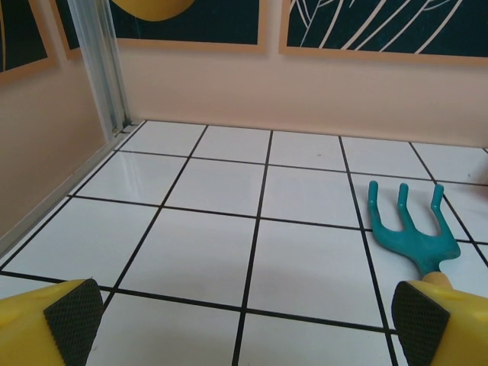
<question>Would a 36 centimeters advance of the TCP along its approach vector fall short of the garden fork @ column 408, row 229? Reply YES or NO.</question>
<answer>NO.</answer>
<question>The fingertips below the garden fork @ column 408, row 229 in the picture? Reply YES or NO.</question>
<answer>YES.</answer>
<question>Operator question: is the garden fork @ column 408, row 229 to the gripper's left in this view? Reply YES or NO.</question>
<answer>NO.</answer>
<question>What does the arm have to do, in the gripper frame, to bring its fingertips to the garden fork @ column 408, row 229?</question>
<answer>15.1 centimeters right, 8.8 centimeters down and 16.2 centimeters forward.</answer>
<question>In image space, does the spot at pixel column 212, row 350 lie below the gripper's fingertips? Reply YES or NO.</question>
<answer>YES.</answer>
